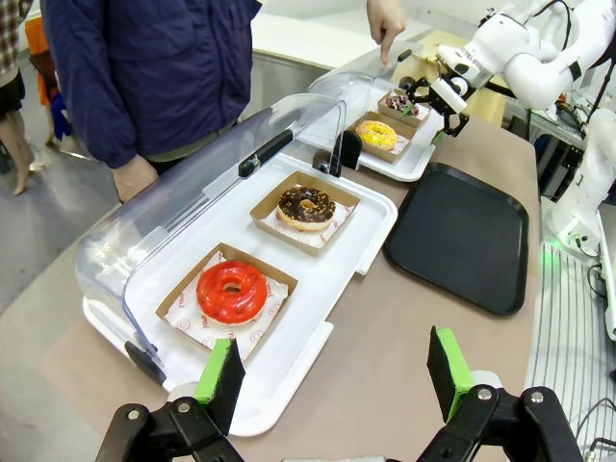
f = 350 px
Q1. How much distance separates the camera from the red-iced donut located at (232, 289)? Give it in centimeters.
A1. about 44.3 centimeters

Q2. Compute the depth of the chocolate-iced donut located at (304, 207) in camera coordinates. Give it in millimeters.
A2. about 559 millimeters

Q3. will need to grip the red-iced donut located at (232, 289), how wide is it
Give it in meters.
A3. about 0.090 meters

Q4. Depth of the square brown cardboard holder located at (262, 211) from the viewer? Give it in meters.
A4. about 0.559 meters

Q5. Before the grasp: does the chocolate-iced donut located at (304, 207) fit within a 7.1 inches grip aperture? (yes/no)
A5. yes

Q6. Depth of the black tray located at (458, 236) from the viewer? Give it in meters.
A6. about 0.600 meters

